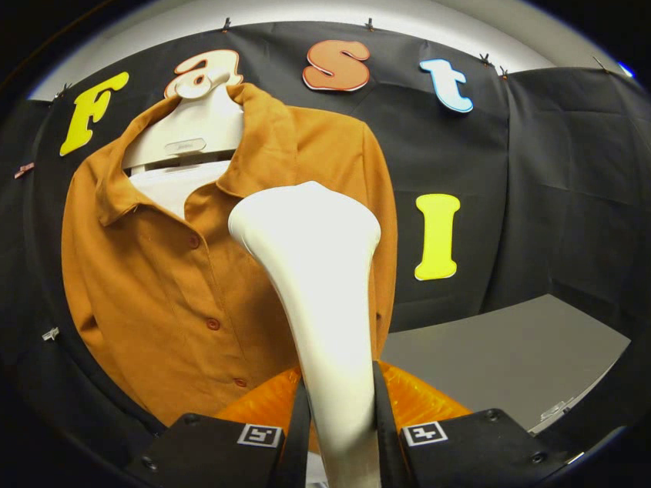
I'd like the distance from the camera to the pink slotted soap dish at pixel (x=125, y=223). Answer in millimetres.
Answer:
Not in this picture
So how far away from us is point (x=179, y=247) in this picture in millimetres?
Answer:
213 mm
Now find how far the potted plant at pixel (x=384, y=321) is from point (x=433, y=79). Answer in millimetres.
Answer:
No potted plant in view
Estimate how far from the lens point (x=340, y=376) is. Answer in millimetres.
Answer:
98 mm
